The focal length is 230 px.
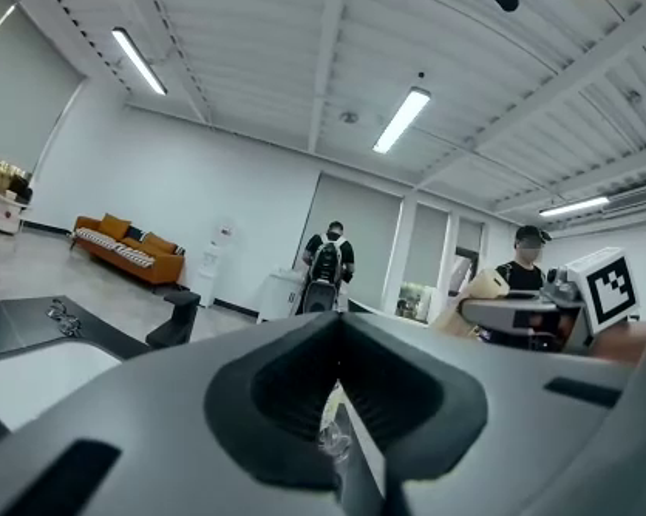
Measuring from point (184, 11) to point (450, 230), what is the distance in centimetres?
496.9

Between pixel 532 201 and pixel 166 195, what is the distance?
6.010 meters

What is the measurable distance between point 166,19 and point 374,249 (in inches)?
165.40

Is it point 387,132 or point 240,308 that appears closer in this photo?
point 387,132

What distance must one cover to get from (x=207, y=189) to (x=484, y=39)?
155.97 inches

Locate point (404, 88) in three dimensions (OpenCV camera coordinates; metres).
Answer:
(0.811, -1.656, 1.832)

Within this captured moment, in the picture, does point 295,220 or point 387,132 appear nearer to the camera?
point 387,132

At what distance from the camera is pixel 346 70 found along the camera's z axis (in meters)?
1.782

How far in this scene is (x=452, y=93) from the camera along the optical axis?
1682 mm

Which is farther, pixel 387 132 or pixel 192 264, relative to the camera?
pixel 192 264

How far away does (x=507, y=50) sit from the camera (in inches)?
39.71

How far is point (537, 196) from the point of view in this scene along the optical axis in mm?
2795

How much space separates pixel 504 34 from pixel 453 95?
0.800 meters

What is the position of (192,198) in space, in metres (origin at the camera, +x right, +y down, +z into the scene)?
(-2.113, -0.878, 3.412)

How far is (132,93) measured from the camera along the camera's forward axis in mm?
2962

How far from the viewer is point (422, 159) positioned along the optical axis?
10.254ft

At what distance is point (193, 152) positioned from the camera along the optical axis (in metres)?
3.381

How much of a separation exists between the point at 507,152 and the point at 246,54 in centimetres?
336.2

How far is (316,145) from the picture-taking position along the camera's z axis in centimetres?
343.4

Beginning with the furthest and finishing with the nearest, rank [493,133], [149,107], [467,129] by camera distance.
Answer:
[149,107]
[467,129]
[493,133]

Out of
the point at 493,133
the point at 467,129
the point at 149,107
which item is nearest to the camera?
the point at 493,133

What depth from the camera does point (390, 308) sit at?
3819mm

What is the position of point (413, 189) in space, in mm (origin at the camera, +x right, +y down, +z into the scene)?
(1622, -1190, 3842)
